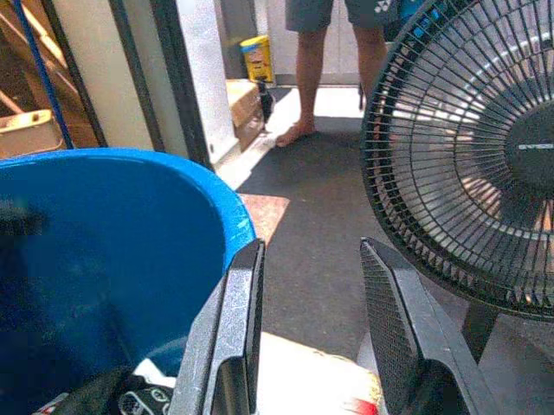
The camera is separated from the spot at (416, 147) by 0.340 m.
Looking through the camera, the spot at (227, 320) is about 0.073 m away.
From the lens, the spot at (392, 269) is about 0.085 m away.
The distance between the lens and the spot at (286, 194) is 1.081 m.
